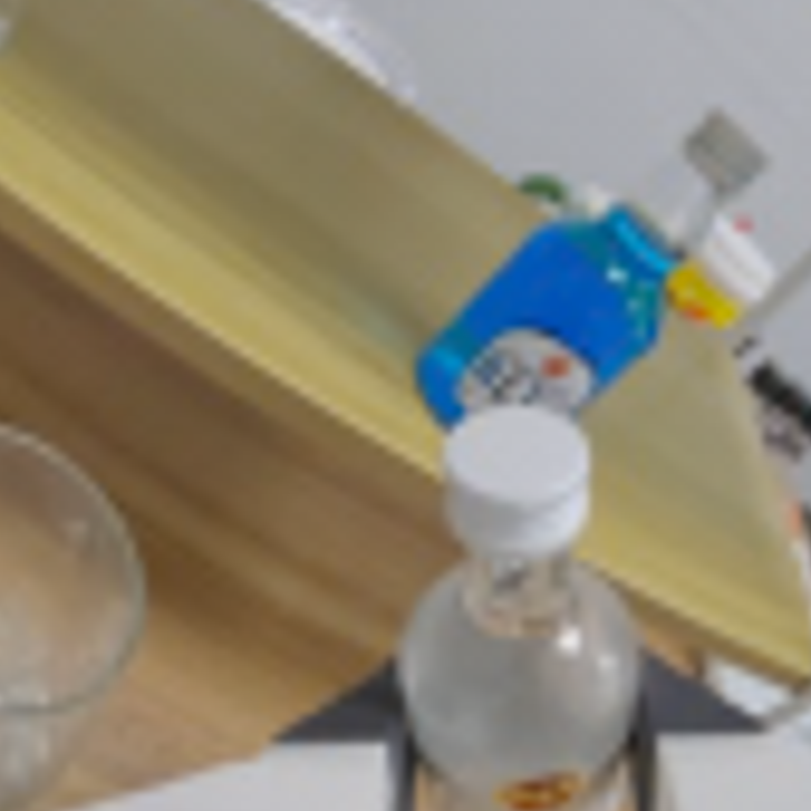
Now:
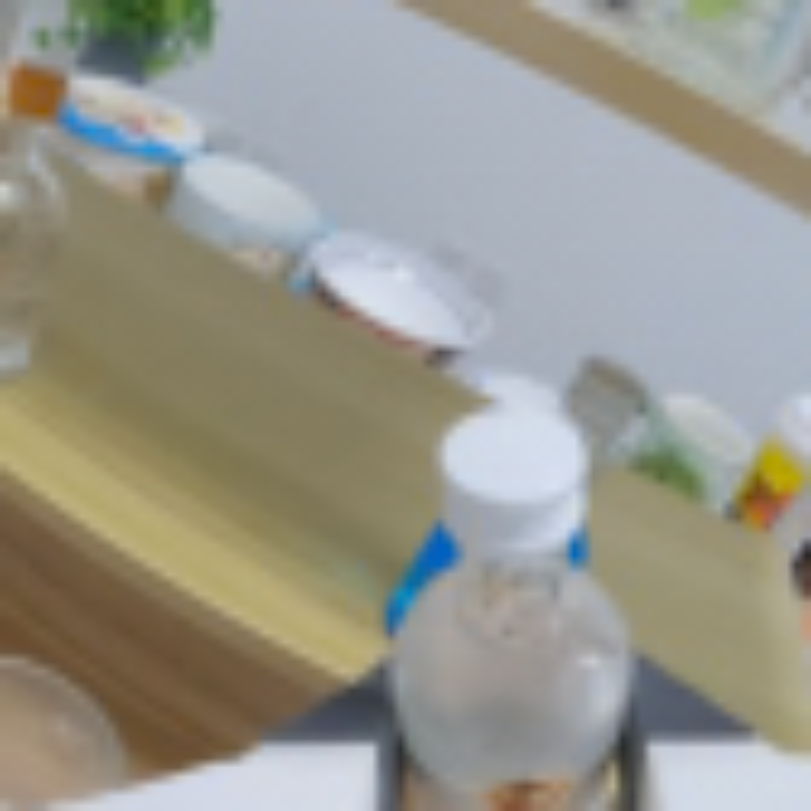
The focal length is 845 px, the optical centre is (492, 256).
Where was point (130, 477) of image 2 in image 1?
[122, 190]
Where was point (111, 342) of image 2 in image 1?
[87, 34]
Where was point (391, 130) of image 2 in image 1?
out of view
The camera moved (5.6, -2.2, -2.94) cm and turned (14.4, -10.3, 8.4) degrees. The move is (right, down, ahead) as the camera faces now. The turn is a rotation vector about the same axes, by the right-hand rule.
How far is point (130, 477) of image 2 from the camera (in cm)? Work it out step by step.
In image 1: (122, 190)
Lens distortion: too large to triangulate
Depth ≈ 23.0 cm
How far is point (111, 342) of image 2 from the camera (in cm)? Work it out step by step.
In image 1: (87, 34)
Lens distortion: too large to triangulate
Depth ≈ 28.5 cm
